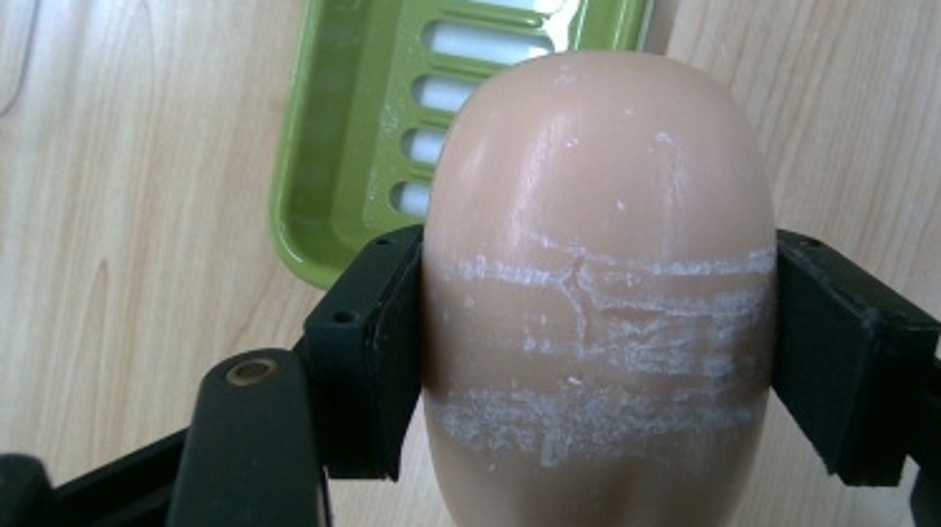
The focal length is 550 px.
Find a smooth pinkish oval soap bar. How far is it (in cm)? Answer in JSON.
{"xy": [599, 240], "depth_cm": 7.1}
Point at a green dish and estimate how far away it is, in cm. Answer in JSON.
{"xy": [422, 21], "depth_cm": 17.0}
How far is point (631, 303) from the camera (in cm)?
7.1
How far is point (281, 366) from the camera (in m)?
0.069
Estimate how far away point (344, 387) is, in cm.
6.8
